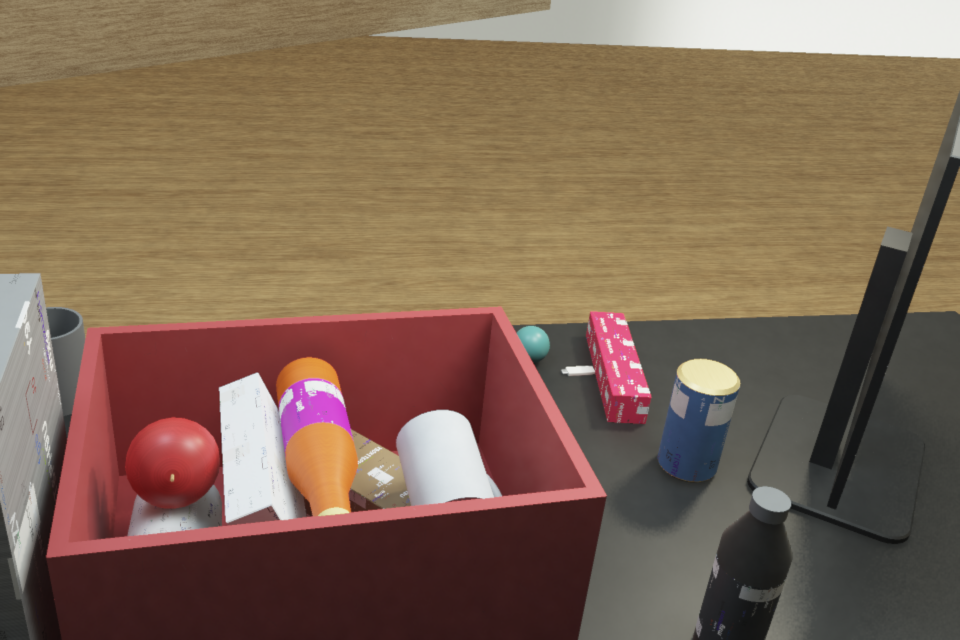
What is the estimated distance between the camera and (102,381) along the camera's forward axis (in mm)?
860

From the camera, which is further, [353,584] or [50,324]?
[50,324]

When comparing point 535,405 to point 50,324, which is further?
point 50,324

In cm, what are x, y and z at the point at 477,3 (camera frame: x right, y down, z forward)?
(-1.5, -187.2, 557.6)

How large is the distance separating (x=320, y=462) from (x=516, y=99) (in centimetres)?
370.0

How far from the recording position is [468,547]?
71.9 cm

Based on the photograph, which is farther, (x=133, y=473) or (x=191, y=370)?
(x=191, y=370)

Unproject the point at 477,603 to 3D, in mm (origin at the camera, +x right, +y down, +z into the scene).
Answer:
(-2, 227, 753)

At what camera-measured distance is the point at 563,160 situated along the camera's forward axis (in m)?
3.641

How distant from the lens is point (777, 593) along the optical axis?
76.6 cm

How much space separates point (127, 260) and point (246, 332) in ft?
6.199

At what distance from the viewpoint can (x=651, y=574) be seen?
35.38 inches

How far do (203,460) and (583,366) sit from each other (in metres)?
0.569

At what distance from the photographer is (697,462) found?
1.007 metres

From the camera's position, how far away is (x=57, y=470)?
0.755 m

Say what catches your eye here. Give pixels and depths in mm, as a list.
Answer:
- can (698,420): 981 mm
- bottle (316,435): 793 mm

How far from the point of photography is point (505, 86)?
4454 mm

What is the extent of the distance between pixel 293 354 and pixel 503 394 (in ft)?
0.695
